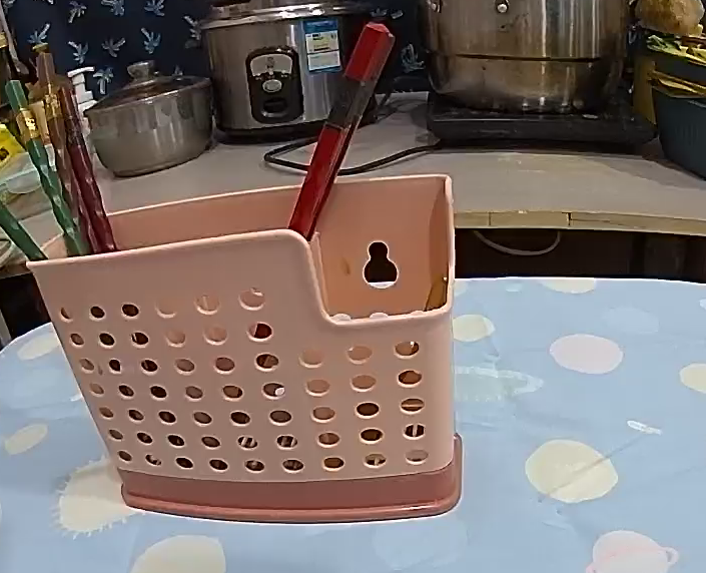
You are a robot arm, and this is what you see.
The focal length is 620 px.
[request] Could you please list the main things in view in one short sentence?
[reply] There is a pink holder with chopsticks on a spotted blue tablecloth, with a rice cooker, metal pots and a black cable on the counter behind.
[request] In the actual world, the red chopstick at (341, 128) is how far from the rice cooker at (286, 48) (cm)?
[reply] 64.7 centimeters
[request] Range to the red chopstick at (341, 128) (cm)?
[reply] 21.5 centimeters
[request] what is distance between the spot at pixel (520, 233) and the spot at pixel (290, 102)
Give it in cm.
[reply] 40.7 centimeters
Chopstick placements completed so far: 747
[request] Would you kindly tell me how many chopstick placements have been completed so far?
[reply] 747 placements
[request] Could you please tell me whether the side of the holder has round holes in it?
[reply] Yes, it does.
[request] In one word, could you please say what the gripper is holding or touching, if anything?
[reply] Nothing
